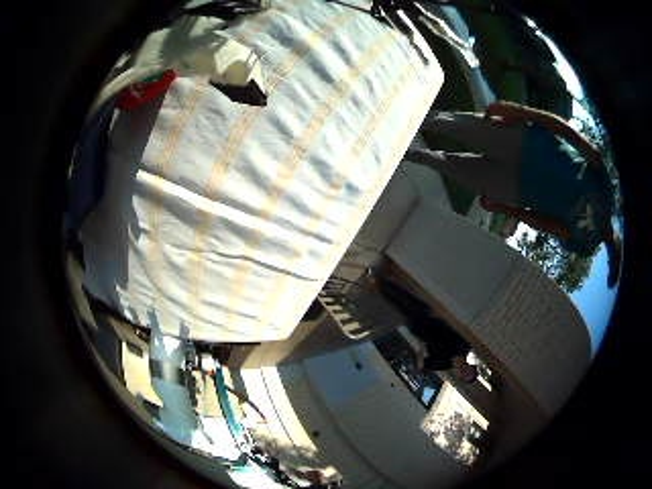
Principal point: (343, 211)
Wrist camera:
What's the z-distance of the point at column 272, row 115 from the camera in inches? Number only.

4.9

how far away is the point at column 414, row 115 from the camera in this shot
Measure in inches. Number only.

8.3

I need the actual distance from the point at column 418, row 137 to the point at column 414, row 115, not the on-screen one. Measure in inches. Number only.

48.4

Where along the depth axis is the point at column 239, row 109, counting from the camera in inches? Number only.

4.1

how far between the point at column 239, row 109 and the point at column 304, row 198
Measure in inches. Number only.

4.9

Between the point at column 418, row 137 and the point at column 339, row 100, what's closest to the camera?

point at column 339, row 100

